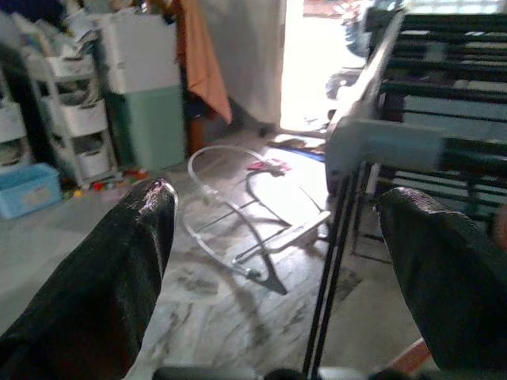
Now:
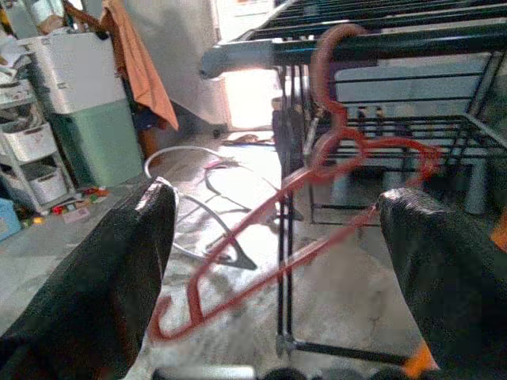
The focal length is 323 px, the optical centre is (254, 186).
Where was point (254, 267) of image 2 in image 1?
[284, 291]
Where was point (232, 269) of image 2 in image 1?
[260, 288]
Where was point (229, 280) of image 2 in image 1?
[255, 300]
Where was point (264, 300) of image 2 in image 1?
[290, 331]
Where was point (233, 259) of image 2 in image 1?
[262, 277]
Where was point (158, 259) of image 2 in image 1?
on the gripper
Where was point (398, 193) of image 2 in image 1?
on the gripper
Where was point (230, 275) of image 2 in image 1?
[256, 295]
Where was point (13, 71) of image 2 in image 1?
[79, 45]
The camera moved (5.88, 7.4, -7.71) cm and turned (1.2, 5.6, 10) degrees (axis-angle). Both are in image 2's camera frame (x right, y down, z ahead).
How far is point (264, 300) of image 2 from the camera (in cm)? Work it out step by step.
Match in image 1: (290, 331)
Lens distortion: small
Without the rotation = (290, 331) rotated by (-1.2, -5.6, -10) degrees = (284, 332)
Shift in y = 332 − 300 = 32 px
Pixels from centre = 332 − 186 = 146 px
Depth = (focal length × move down − pixels from centre × move ahead) / shift = (323 × 7.4 − 146 × (-7.71)) / 32 = (2390.2 − (-1125.66)) / 32 = 3515.86 / 32 = 109.9 cm
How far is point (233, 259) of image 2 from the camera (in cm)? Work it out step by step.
Match in image 1: (262, 277)
Lens distortion: small
Without the rotation = (262, 277) rotated by (-1.2, -5.6, -10) degrees = (247, 284)
Shift in y = 284 − 259 = 25 px
Pixels from centre = 284 − 186 = 98 px
Depth = (focal length × move down − pixels from centre × move ahead) / shift = (323 × 7.4 − 98 × (-7.71)) / 25 = (2390.2 − (-755.58)) / 25 = 3145.78 / 25 = 125.8 cm
